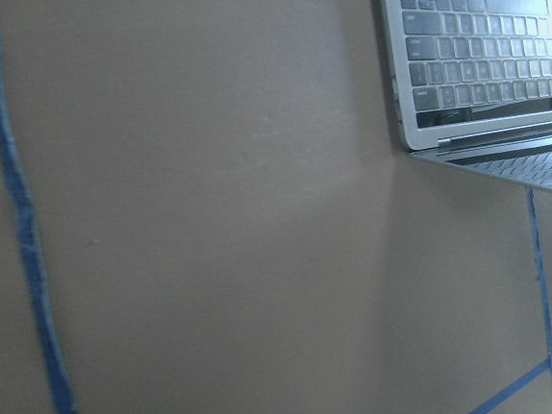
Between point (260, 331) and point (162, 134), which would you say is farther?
point (260, 331)

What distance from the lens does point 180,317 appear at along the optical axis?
9.67 inches

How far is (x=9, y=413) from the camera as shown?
204 mm

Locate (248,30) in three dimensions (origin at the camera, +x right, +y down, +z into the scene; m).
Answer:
(-0.017, -0.107, 0.273)

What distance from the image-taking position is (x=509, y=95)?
1.263 ft

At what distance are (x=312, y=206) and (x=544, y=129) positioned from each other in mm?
261

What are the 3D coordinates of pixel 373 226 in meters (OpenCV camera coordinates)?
(0.069, 0.014, 0.317)

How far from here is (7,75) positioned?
0.687 ft

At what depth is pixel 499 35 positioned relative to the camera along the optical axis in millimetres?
382

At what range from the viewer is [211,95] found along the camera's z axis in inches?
10.22

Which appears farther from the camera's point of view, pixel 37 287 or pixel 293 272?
pixel 293 272

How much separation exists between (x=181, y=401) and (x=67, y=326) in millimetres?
74

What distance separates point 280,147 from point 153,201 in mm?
87

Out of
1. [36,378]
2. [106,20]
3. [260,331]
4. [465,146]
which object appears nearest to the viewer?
[36,378]

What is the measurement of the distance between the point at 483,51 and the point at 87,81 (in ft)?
1.010

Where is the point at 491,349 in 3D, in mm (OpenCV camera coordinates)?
(183, 121, 377)

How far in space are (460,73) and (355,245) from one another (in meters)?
0.166

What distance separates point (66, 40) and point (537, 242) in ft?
1.354

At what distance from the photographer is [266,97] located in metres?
0.278

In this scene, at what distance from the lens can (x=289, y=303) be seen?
0.280 m

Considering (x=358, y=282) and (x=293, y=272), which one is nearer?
(x=293, y=272)

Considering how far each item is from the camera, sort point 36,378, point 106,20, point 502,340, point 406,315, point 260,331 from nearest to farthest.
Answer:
1. point 36,378
2. point 106,20
3. point 260,331
4. point 406,315
5. point 502,340

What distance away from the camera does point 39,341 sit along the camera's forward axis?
0.211 metres
